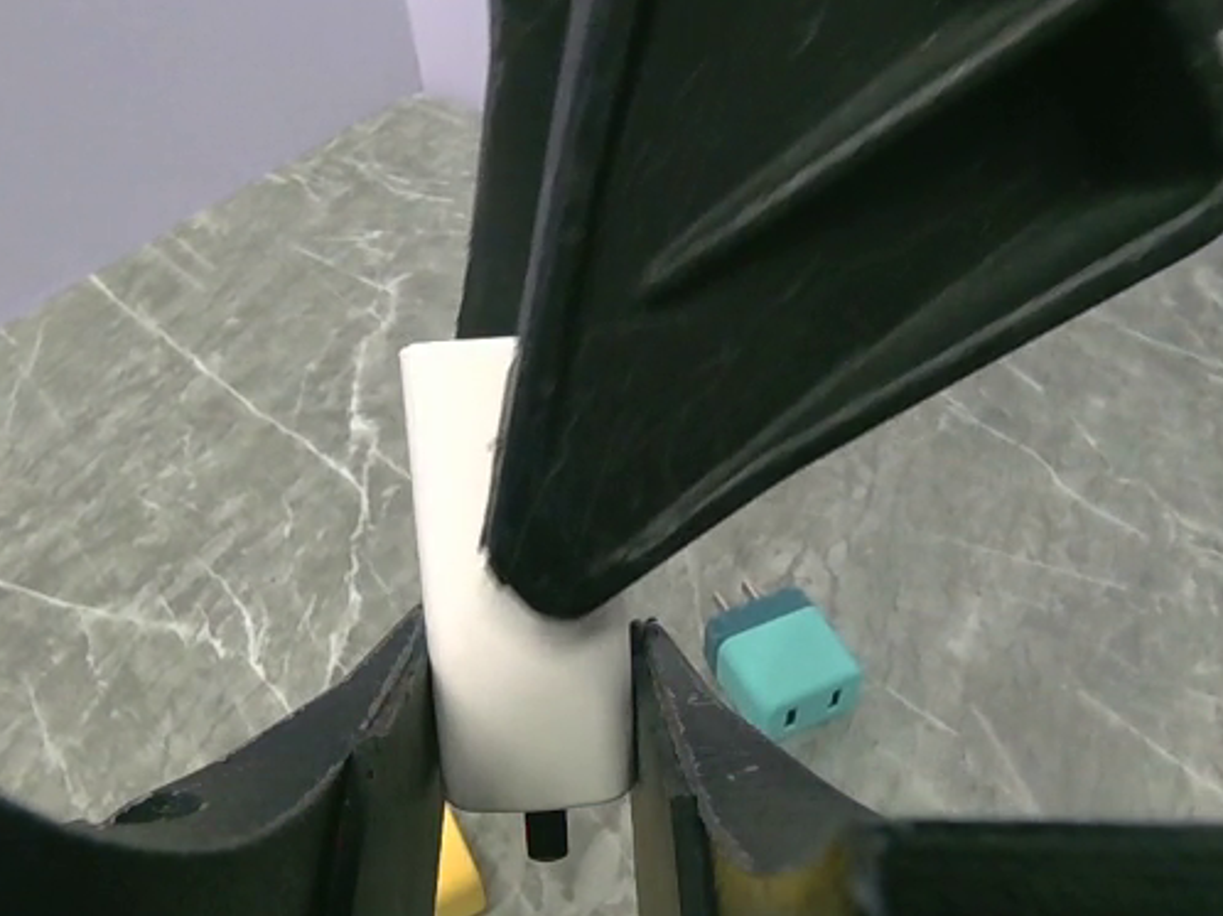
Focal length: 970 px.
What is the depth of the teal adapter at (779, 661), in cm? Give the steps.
Real span ~ 4.9 cm
Edges: (742, 605), (820, 722)
Apparent span = sqrt((820 - 742)**2 + (722 - 605)**2) = 141 px
Depth = focal length * real span / apparent span = 970 * 4.9 / 141 = 33.7 cm
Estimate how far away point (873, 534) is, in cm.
41.3
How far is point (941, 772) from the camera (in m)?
0.33
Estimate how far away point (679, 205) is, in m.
0.09
